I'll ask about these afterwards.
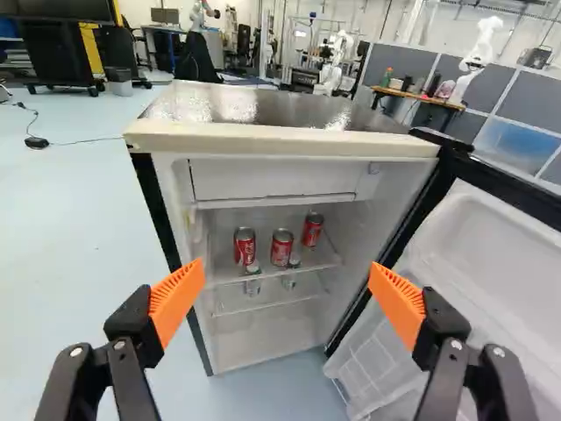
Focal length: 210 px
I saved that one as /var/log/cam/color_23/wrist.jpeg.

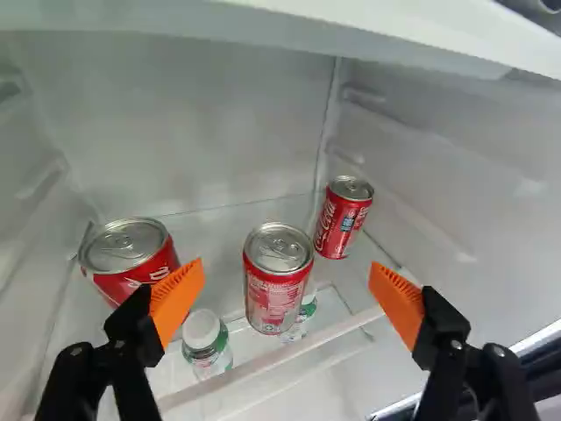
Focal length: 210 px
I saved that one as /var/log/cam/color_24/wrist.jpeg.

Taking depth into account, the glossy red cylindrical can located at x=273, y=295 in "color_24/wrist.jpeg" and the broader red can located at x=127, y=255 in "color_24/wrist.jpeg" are 0.11 m apart.
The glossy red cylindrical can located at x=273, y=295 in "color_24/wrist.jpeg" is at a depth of 0.16 m.
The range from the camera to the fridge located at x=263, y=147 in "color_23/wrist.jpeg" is 0.26 m.
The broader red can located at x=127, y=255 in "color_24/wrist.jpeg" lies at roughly 0.14 m from the camera.
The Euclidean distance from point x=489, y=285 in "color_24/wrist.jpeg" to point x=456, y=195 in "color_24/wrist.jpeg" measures 0.09 m.
